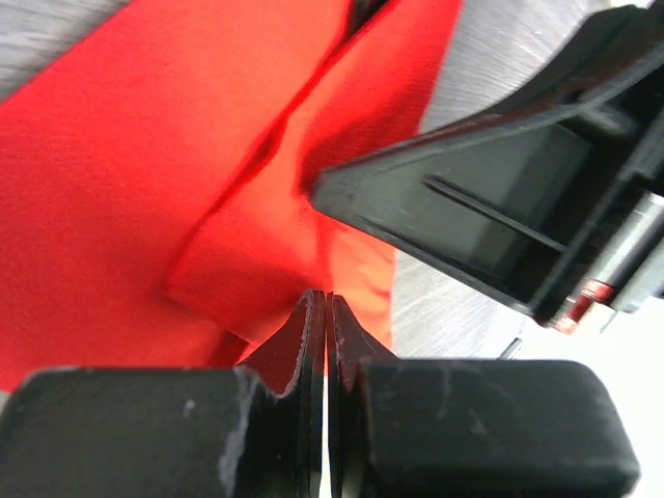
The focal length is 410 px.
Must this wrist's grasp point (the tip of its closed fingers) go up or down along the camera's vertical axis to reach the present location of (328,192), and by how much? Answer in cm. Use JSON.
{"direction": "up", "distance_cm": 3.7}

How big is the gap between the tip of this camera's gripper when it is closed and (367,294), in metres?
0.028

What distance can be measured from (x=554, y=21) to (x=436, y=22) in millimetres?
176

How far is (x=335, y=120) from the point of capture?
13.6 centimetres

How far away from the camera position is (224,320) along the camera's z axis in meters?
0.123

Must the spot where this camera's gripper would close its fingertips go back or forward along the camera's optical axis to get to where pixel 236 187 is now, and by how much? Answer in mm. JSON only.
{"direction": "back", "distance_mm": 32}

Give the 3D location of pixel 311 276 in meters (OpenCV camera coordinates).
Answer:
(-0.008, 0.009, 0.147)

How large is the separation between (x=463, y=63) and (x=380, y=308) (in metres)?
0.124

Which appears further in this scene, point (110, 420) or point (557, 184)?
point (557, 184)

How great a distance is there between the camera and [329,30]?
122mm

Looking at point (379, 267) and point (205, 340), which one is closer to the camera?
point (205, 340)

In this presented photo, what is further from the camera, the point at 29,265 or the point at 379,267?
the point at 379,267

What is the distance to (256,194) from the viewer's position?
121 mm

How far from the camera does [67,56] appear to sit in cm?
7.6

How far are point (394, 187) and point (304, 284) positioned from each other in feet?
0.153

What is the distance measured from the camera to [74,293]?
0.094 meters

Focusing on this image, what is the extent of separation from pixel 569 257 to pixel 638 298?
0.024 metres

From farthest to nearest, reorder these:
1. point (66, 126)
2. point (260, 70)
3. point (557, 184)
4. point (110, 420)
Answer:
point (557, 184), point (260, 70), point (66, 126), point (110, 420)

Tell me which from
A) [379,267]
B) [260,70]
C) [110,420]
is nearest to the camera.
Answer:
[110,420]

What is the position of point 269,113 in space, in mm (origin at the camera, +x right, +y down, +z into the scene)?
(-18, -40, 118)

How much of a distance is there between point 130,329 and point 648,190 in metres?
0.152

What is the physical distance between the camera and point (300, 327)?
103 millimetres

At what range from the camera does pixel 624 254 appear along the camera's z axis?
0.122m

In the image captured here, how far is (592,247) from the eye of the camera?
12.2 cm

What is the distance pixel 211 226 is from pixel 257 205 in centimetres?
1.6

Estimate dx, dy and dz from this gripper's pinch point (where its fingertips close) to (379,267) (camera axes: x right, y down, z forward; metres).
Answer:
(0.023, -0.011, 0.023)

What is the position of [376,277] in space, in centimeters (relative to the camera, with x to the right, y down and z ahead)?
(1.8, 1.1, 17.3)
